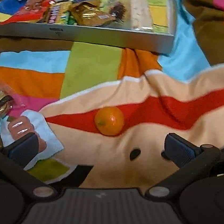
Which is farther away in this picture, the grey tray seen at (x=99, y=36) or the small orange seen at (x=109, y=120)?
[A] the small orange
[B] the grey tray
B
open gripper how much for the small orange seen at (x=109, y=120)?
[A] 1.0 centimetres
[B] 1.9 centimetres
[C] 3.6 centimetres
C
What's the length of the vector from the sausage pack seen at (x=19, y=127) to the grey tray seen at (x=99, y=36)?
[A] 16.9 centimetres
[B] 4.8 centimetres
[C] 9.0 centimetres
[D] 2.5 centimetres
A
